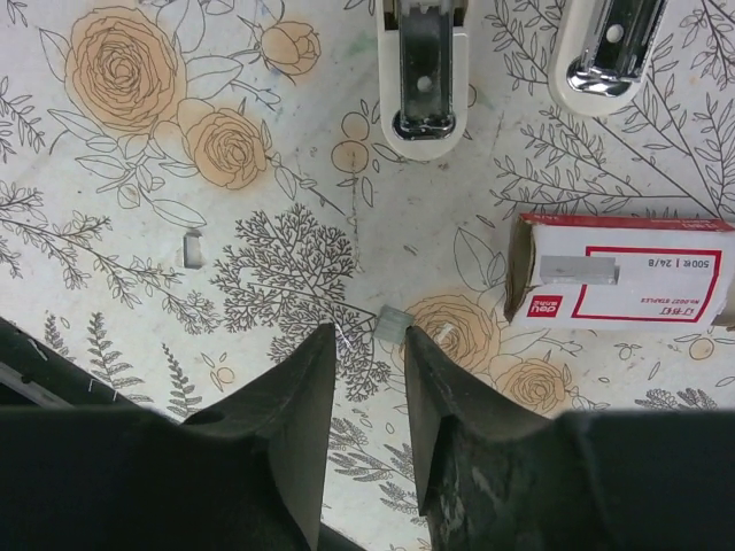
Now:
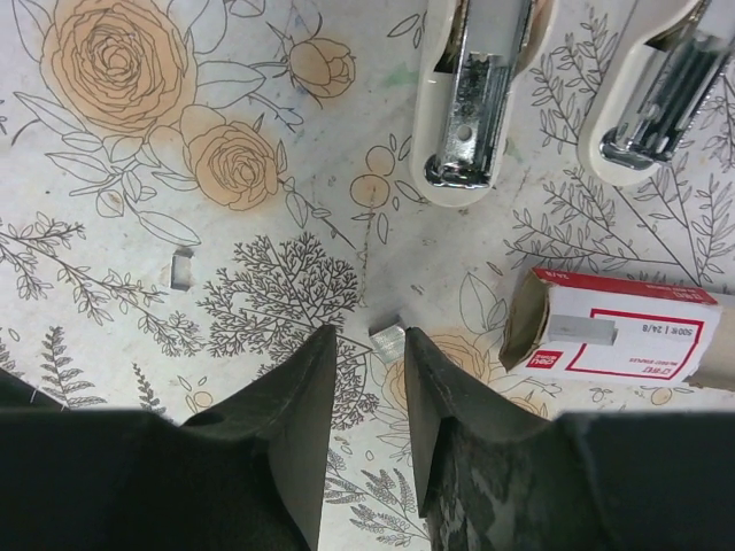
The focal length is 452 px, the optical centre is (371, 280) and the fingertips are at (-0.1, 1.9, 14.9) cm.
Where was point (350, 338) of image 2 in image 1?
[353, 305]
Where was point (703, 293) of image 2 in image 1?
[720, 222]
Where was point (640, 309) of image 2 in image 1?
[642, 243]
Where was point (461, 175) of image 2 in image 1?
[429, 126]
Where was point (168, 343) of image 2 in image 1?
[189, 322]
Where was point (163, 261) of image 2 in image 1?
[177, 243]
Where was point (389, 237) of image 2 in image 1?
[375, 199]
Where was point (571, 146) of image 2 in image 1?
[542, 85]
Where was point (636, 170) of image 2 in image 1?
[612, 97]
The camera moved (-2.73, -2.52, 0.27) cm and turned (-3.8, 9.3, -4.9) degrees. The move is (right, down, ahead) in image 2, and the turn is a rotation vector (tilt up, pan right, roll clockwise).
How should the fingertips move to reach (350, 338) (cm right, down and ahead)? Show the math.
Same point in image 1: (353, 305)
Lens distortion: small
Without the rotation = (353, 305) rotated by (3.8, -9.3, 4.9) degrees = (278, 270)
Parallax in x = 278 - 350 = -72 px
Pixels from centre = 278 - 371 = -93 px
Depth = (focal length * move right - pixels from centre * move ahead) / parallax = (452 * (-2.73) - (-93) * 0.27) / (-72) = (-1233.96 - (-25.11)) / (-72) = -1208.85 / (-72) = 16.8 cm
Right of the camera = (x - centre x) * depth / focal length = (350 - 371) * 16.8 / 452 = -0.8 cm
Down from the camera = (y - centre y) * depth / focal length = (338 - 280) * 16.8 / 452 = 2.2 cm
Offset = (right, down, depth) - fingertips = (-0.8, 2.2, 16.8) - (-0.1, 1.9, 14.9) = (-0.7, 0.3, 1.9) cm
Would closing now pinch that exact spot? maybe
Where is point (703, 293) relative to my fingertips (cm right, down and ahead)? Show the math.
Same point in image 1: (720, 222)
Lens distortion: small
Without the rotation = (720, 222) rotated by (3.8, -9.3, 4.9) degrees = (622, 223)
Parallax in x = 622 - 703 = -81 px
Pixels from centre = 622 - 371 = 251 px
Depth = (focal length * move right - pixels from centre * move ahead) / parallax = (452 * (-2.73) - 251 * 0.27) / (-81) = (-1233.96 - 67.77) / (-81) = -1301.73 / (-81) = 16.1 cm
Right of the camera ~ 12.0 cm
Down from the camera ~ 0.5 cm
Offset = (right, down, depth) - fingertips = (12.0, 0.5, 16.1) - (-0.1, 1.9, 14.9) = (12.1, -1.4, 1.2) cm
Would closing now pinch that exact spot? no
